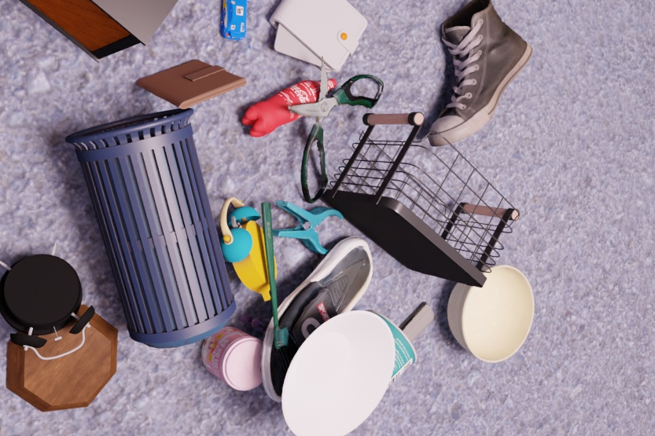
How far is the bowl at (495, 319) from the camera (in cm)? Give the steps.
Edges: (497, 265), (497, 362)
Actual span across the view ≈ 15.2 cm
Span in the image = 362 − 265 = 97 px
Focal length ≈ 720 px
Distance from the camera = focal length × actual span ÷ span in the image = 720 × 15.2 ÷ 97 = 112.8 cm
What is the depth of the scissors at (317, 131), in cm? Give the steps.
Edges: (377, 77), (304, 200)
Actual span across the view ≈ 19.3 cm
Span in the image = √((377 − 304)² + (200 − 77)²) = 143 px
Distance from the camera = focal length × actual span ÷ span in the image = 720 × 19.3 ÷ 143 = 97.2 cm
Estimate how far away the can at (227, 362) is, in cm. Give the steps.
Edges: (232, 327), (232, 388)
Actual span across the view ≈ 7.8 cm
Span in the image = 388 − 327 = 61 px
Distance from the camera = focal length × actual span ÷ span in the image = 720 × 7.8 ÷ 61 = 92.1 cm
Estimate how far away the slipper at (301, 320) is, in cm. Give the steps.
Edges: (368, 244), (262, 380)
Actual span across the view ≈ 22.5 cm
Span in the image = √((368 − 262)² + (380 − 244)²) = 172 px
Distance from the camera = focal length × actual span ÷ span in the image = 720 × 22.5 ÷ 172 = 94.2 cm
